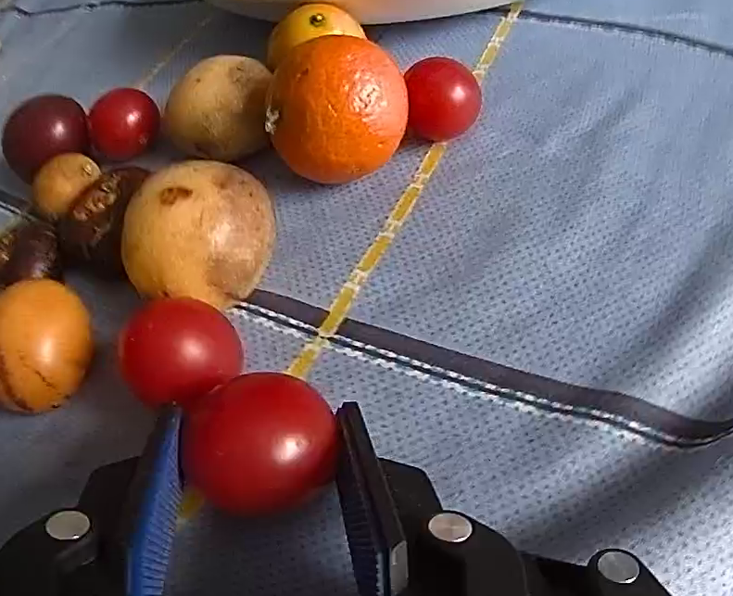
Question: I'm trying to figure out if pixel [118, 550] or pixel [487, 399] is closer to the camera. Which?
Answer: pixel [118, 550]

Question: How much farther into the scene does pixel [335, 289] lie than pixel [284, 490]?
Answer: approx. 5.3 cm

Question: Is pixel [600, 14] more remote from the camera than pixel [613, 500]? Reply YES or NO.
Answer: YES

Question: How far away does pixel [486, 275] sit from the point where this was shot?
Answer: approx. 15.3 cm

